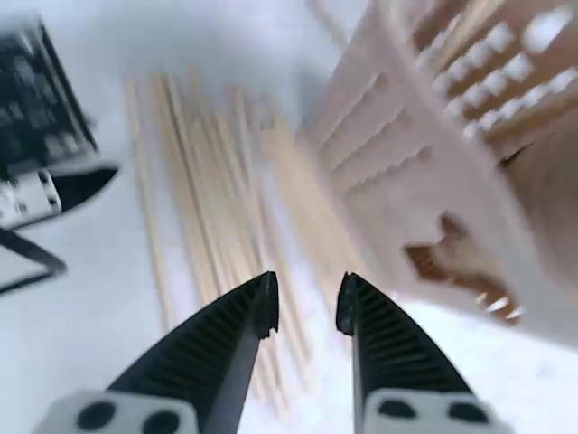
**Please estimate how far pixel (88, 194) lies from pixel (97, 268). Measure in centimeters. No need to be exact.**
~5 centimetres

**the depth at pixel (323, 201) (centimeters)? No need to be exact.**
~27 centimetres

**Okay, pixel (165, 409) versus pixel (247, 150): which one's closer to the camera?**
pixel (165, 409)

**Guess how far pixel (330, 388) is from the lens. Measure in centimeters. No need to be exact.**
~26 centimetres

**depth from camera for pixel (228, 78)
Measure in centimeters. No need to be exact.**
~27 centimetres

